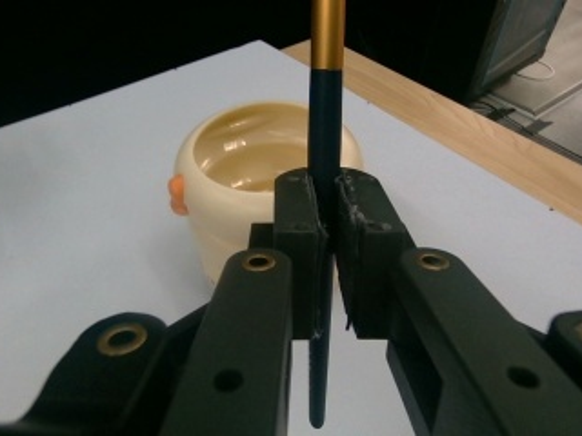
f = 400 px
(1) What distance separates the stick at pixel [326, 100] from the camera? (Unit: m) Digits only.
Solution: 0.084
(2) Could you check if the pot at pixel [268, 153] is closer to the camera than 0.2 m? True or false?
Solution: false
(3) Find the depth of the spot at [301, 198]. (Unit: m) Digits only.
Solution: 0.090
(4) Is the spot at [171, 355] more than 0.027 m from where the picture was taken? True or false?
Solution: true
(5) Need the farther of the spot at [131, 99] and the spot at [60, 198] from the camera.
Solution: spot at [131, 99]
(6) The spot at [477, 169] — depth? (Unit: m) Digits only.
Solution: 0.335
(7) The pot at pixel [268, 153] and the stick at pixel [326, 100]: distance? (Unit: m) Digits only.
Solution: 0.171
